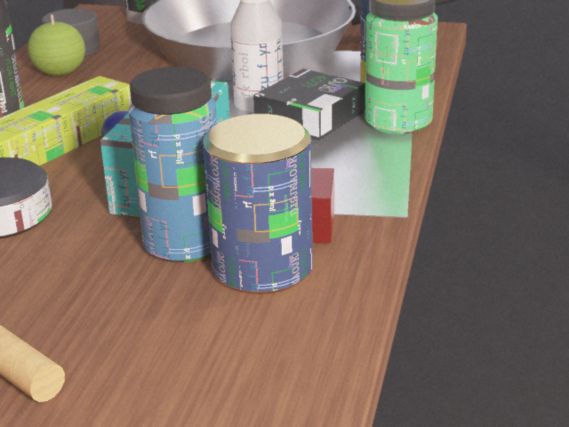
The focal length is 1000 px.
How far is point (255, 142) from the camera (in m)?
0.673
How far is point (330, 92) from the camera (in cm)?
95.4
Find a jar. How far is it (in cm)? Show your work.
Pixel: (400, 65)
Edges: (365, 66), (434, 67)
Apparent size = √((434 - 365)² + (67 - 66)²) = 69 px
Physical size ≈ 6.2 cm
Depth = focal length · physical size / apparent size = 1000 · 6.2 / 69 = 89.9 cm
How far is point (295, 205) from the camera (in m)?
0.683
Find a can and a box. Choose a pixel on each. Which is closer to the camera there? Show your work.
Can: pixel (260, 202), depth ≈ 67.1 cm
Box: pixel (313, 100), depth ≈ 93.6 cm
Comparison: 67.1 < 93.6
Closer: can
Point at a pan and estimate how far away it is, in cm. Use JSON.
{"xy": [215, 31], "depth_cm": 119.7}
